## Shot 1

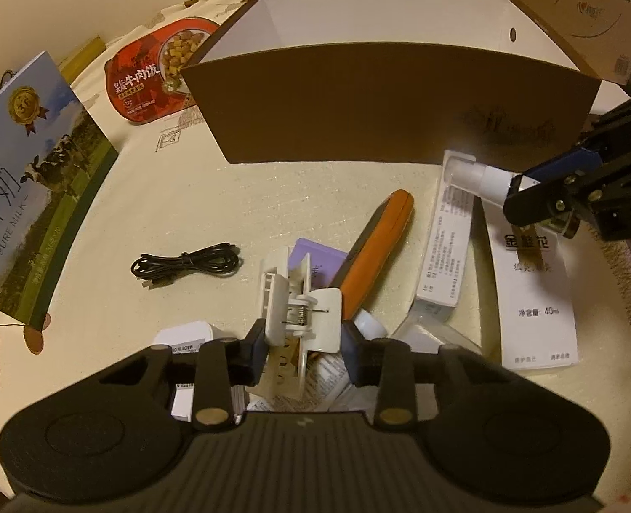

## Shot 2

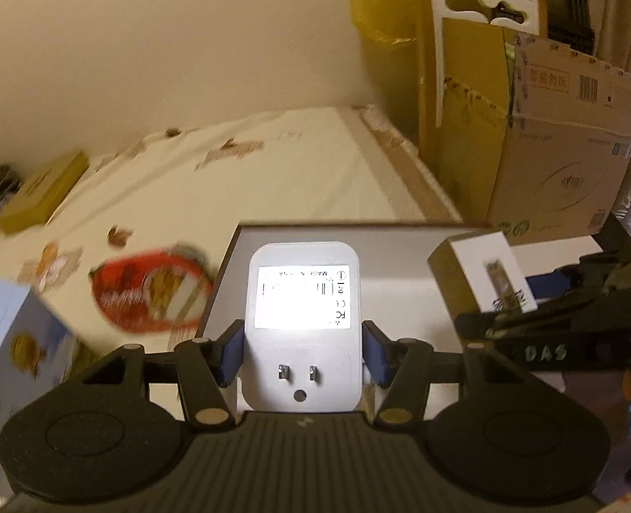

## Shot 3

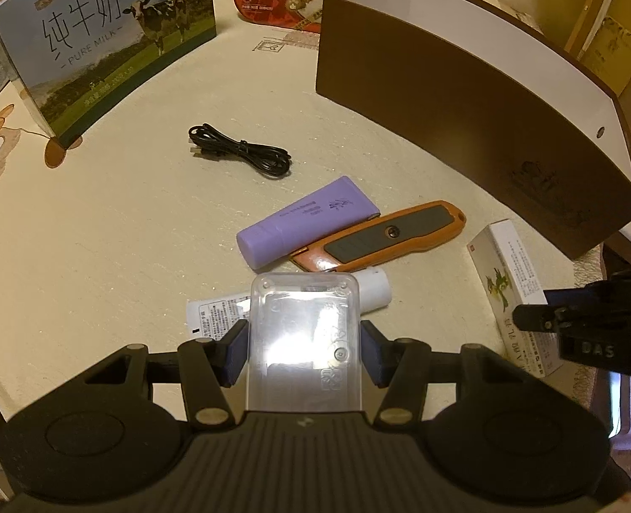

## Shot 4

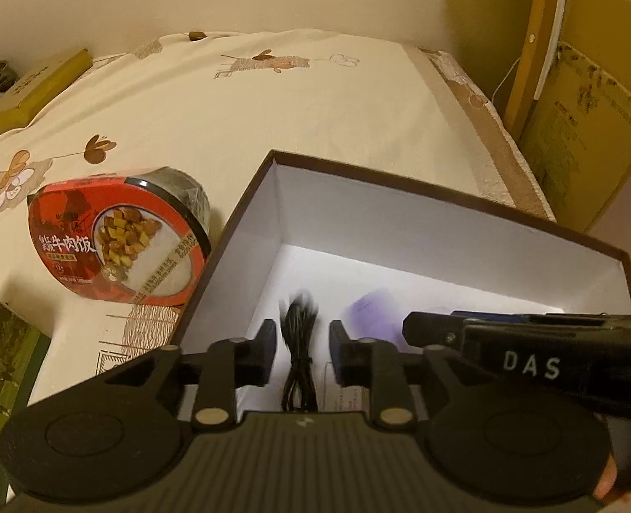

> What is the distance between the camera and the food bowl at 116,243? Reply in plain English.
The food bowl at 116,243 sits about 22.7 centimeters away.
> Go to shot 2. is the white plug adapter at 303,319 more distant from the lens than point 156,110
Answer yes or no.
No.
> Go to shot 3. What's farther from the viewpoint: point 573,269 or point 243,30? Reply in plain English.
That would be point 243,30.
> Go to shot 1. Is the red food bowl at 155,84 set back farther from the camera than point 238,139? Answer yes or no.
Yes.
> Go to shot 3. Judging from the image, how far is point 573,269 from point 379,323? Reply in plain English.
Estimated: 23.3 centimeters.
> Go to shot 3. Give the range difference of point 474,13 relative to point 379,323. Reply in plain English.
Roughly 7.8 centimeters farther from the camera.
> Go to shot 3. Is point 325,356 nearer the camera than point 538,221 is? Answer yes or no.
Yes.
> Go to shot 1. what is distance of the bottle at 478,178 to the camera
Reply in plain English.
Around 16.0 centimeters.
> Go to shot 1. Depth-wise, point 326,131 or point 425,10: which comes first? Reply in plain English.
Looks like point 326,131.
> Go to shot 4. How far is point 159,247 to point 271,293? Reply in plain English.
roughly 10.8 centimeters
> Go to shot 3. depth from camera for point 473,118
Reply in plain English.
Approximately 22.5 centimeters.
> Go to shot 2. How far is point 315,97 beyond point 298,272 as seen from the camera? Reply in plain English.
Something like 78.1 centimeters.
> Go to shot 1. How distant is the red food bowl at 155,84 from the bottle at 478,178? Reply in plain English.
Close to 42.9 centimeters.
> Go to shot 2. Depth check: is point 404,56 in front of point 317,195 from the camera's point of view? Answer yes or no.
No.
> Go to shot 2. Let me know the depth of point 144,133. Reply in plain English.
Depth: 94.2 centimeters.
